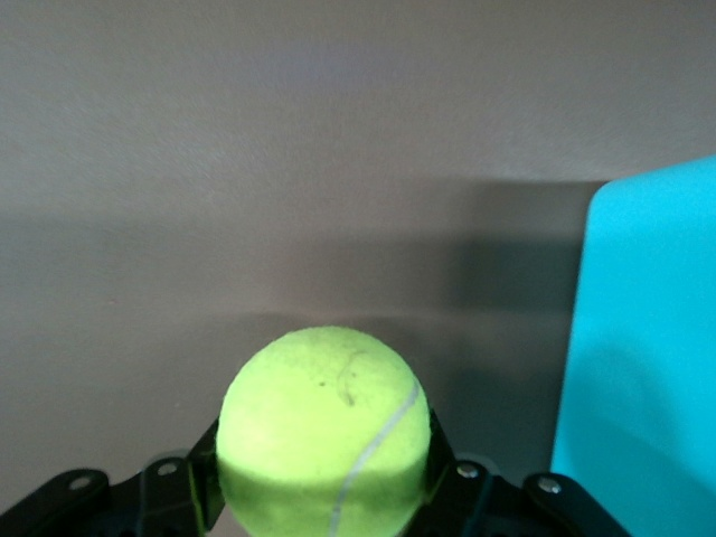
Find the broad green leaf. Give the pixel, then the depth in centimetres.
Broad green leaf not visible
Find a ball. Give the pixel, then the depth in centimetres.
(324, 432), 10.9 cm
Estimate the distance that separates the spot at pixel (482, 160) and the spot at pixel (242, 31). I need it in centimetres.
Roughly 10.1 cm
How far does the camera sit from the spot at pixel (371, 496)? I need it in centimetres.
Roughly 11.0 cm
